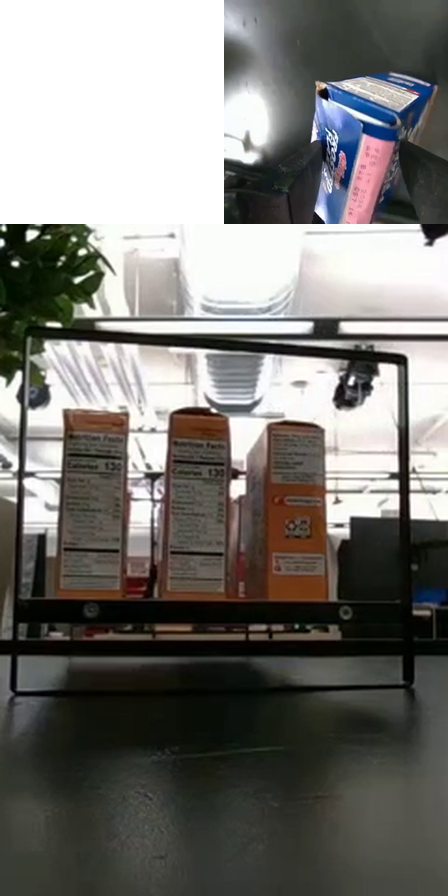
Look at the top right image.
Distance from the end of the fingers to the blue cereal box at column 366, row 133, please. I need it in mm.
28mm
